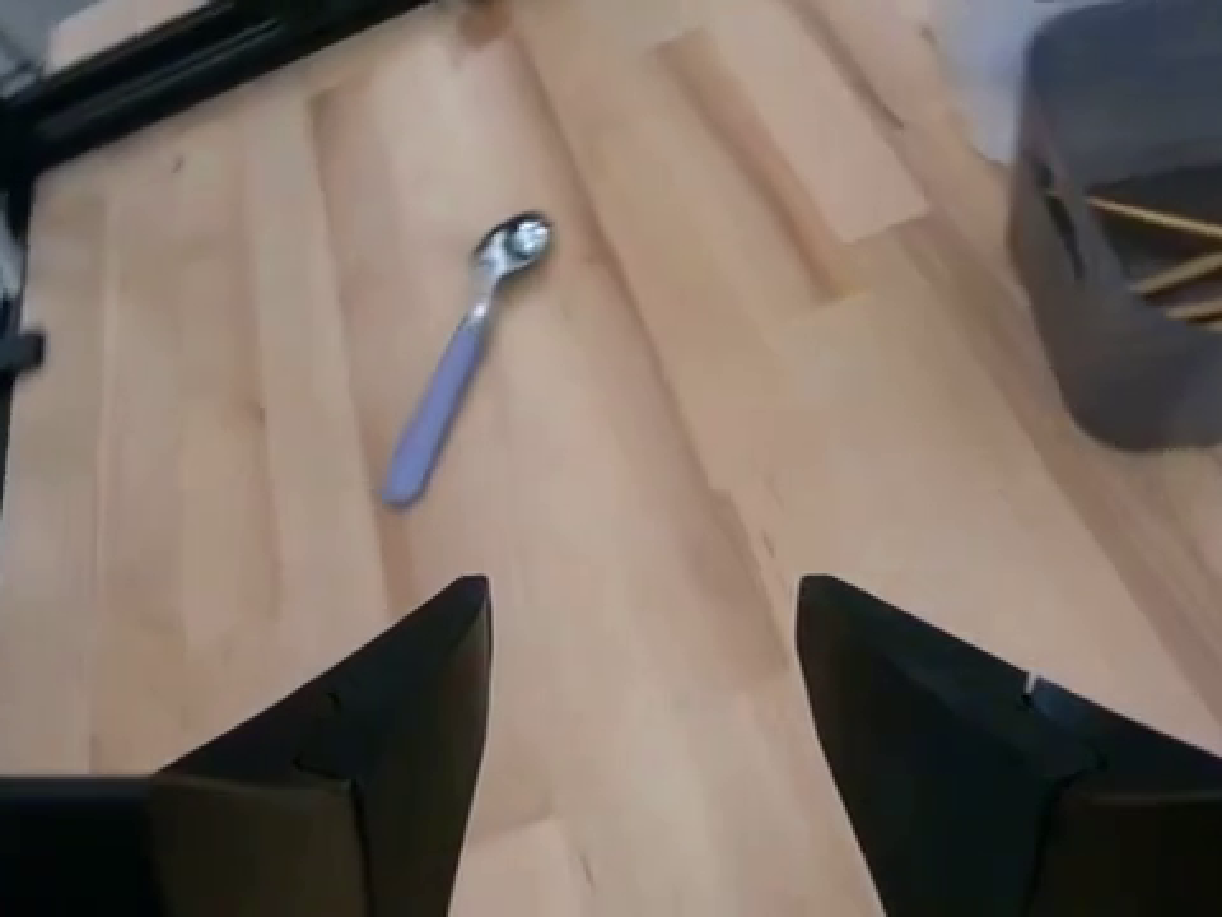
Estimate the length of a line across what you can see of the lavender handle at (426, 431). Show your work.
Actual size ≈ 9.6 cm
Edge pixels: (394, 506), (474, 319)
Size in pixels = √((474 − 394)² + (506 − 319)²) = 203 px
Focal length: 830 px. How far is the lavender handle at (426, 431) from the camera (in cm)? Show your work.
Depth = focal length × actual size ÷ size in pixels = 830 × 9.6 ÷ 203 = 39.3 cm
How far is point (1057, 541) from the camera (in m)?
0.282
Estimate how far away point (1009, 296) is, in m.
0.330
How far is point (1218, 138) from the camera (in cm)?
32.2
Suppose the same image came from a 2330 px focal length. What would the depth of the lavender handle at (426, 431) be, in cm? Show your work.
Depth = focal length × actual size ÷ size in pixels = 2330 × 9.6 ÷ 203 = 110.2 cm
